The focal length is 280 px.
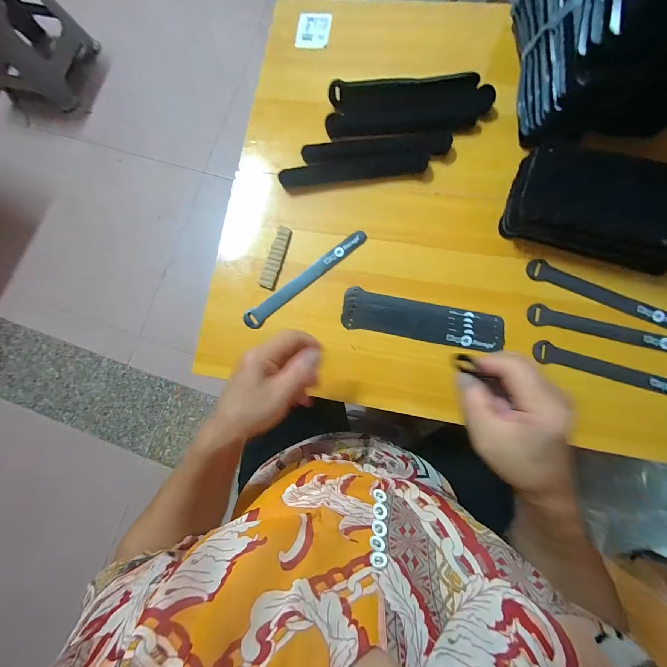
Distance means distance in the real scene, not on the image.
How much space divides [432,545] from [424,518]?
1.8cm

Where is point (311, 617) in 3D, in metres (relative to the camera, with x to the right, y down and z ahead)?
(-0.013, 0.162, 0.162)

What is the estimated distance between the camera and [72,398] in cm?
95.7

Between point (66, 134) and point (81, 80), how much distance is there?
23.2cm

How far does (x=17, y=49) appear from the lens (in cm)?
102.0

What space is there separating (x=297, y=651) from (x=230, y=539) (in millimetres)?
73

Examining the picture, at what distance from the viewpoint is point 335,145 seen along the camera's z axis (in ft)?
1.29

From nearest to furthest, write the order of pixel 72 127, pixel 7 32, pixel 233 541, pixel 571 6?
pixel 233 541
pixel 571 6
pixel 7 32
pixel 72 127

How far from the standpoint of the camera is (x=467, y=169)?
0.38 meters

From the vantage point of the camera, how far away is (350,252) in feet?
1.25

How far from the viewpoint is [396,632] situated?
15.8cm

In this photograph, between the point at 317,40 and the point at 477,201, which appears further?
the point at 317,40

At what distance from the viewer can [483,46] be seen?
41.2cm

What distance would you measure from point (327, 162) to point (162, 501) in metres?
0.45

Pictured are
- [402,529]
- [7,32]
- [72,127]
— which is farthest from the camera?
[72,127]

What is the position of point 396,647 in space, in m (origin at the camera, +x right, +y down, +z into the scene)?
(0.033, 0.168, 0.151)

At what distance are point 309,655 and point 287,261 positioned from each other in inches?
14.42

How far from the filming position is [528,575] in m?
0.21

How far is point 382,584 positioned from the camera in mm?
183

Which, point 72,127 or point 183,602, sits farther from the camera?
point 72,127

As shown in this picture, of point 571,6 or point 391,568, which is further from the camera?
point 571,6

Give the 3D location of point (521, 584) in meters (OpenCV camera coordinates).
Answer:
(0.135, 0.180, 0.203)

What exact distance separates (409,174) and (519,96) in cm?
16.2
